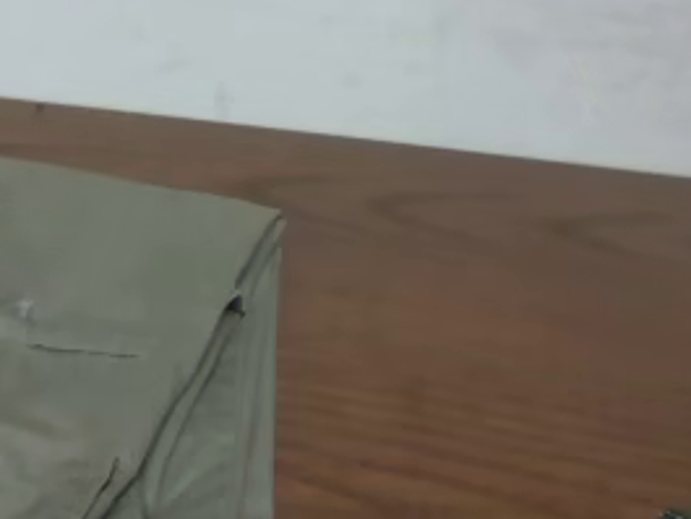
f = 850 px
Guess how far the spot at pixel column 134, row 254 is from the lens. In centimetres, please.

39 cm

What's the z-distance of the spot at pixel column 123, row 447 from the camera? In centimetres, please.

29 cm

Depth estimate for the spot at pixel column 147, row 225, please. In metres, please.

0.41 m

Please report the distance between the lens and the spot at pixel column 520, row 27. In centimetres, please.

57 cm

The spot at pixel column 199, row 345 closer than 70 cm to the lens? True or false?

true

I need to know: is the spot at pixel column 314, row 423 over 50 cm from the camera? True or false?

false

